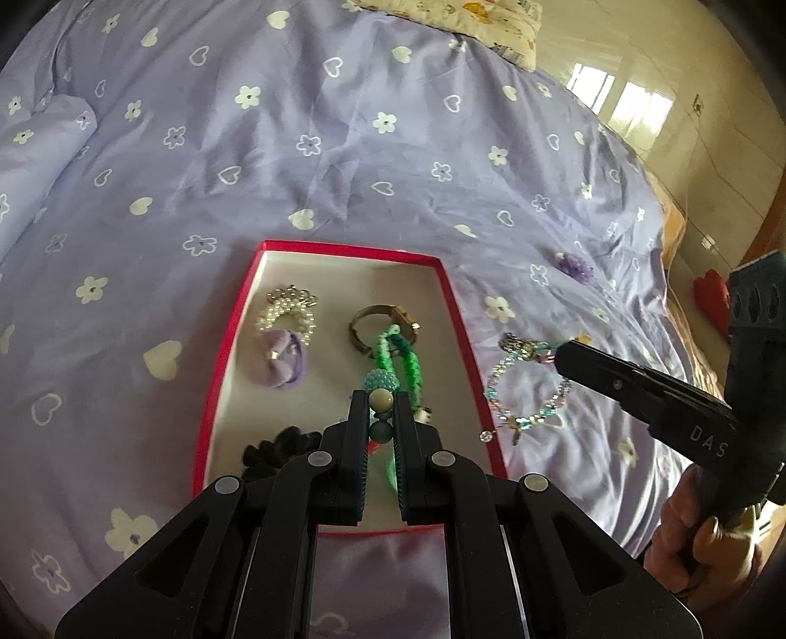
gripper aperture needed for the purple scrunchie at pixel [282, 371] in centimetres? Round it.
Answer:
Around 4 centimetres.
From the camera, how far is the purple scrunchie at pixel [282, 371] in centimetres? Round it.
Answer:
Around 22 centimetres.
